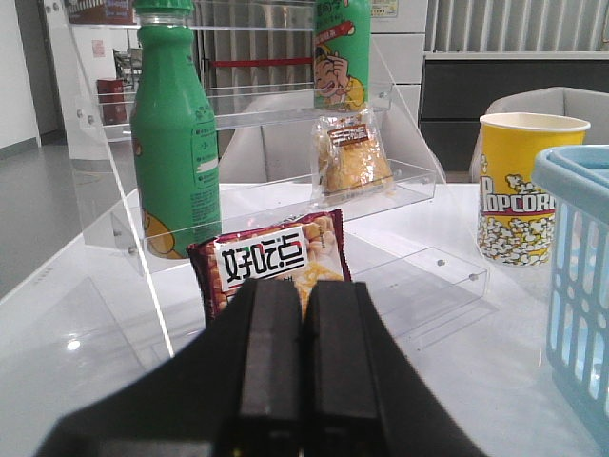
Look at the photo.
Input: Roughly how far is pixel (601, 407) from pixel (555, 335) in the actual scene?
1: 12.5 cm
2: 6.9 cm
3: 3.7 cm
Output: 2
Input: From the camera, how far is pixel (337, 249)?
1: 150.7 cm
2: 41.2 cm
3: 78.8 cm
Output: 2
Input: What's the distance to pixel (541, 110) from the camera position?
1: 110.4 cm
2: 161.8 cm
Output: 1
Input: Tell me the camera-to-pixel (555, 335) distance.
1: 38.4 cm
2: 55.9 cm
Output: 1
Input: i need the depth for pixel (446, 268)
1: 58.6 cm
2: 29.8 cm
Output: 1
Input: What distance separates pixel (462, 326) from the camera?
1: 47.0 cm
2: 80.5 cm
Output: 1
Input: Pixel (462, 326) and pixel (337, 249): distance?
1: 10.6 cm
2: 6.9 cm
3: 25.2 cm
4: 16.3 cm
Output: 4
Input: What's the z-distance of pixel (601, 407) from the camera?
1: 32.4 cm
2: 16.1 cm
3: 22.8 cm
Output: 1
